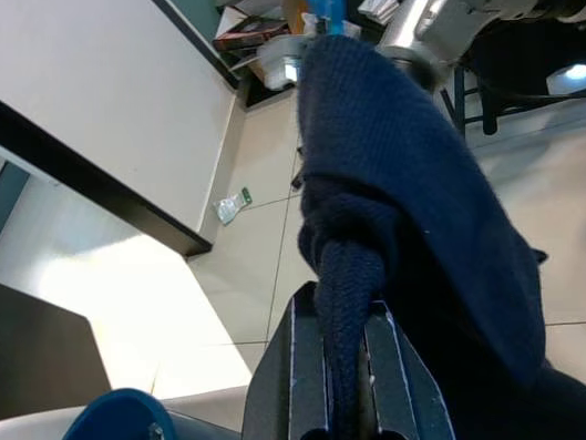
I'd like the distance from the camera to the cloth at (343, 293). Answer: 3.2 in
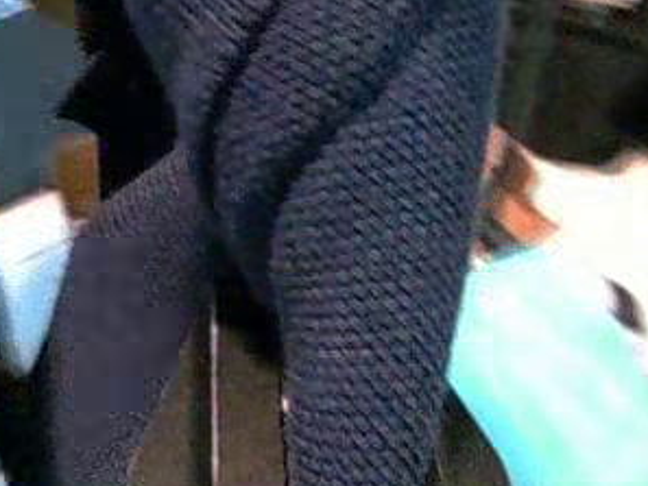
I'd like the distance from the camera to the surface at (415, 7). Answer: 2.6 in
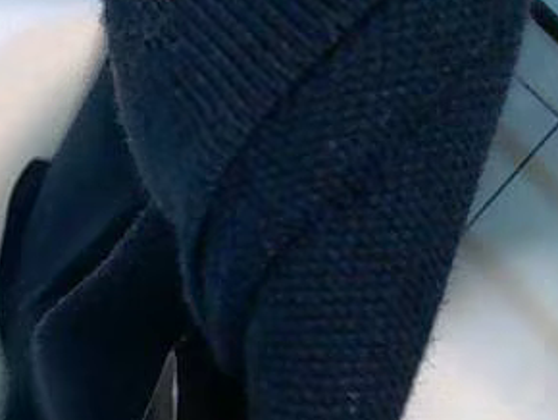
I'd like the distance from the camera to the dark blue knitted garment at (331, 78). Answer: 2.6 in
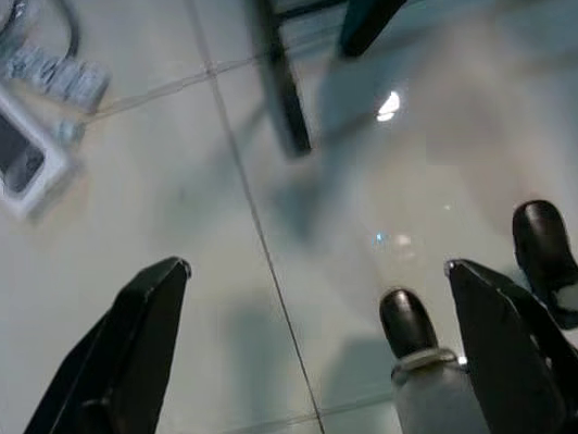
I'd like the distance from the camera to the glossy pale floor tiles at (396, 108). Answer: 25.7 in
